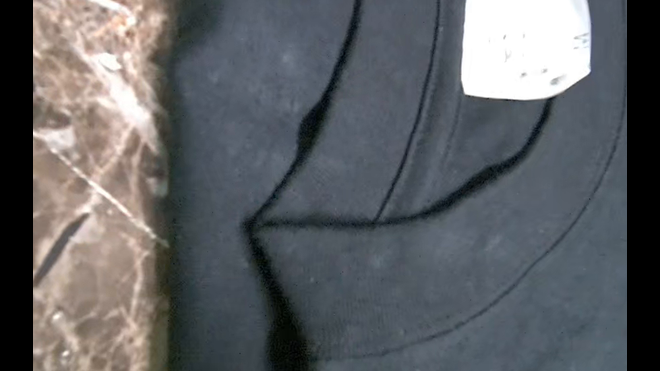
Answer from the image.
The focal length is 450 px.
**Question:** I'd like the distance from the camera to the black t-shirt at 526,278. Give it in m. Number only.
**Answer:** 0.109

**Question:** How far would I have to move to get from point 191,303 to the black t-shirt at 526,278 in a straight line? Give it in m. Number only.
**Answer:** 0.078

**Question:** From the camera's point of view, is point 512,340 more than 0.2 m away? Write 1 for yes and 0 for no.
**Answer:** 0

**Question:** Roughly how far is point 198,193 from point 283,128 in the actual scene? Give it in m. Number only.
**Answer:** 0.021

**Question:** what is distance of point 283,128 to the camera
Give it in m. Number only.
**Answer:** 0.093

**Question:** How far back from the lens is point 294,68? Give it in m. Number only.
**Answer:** 0.094

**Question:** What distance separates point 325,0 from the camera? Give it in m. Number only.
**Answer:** 0.099

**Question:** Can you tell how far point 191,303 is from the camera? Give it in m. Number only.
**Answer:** 0.083

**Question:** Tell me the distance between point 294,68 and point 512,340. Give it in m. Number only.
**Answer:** 0.077

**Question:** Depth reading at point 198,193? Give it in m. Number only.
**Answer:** 0.086

